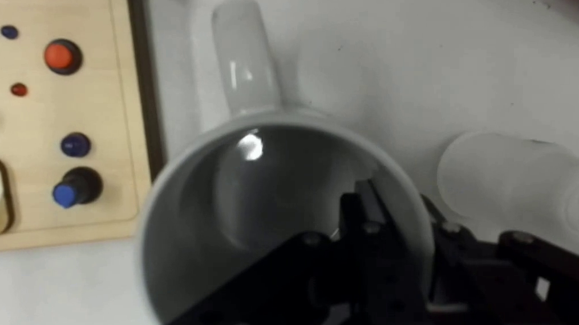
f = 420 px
The spot at pixel column 206, row 202 sits 181mm from the camera.
The spot at pixel column 11, row 276 and the spot at pixel column 248, row 195 are 125mm apart.
The spot at pixel column 248, row 195 appears at a camera distance of 193mm.
Seen from the camera, the spot at pixel column 145, row 98 lies at a depth of 181mm.
The spot at pixel column 132, row 29 and the spot at pixel column 162, row 110 differ in depth, and the closer of them is the spot at pixel column 132, row 29.
Depth comparison of the spot at pixel column 11, row 276 and the spot at pixel column 44, row 30: the farther is the spot at pixel column 11, row 276.
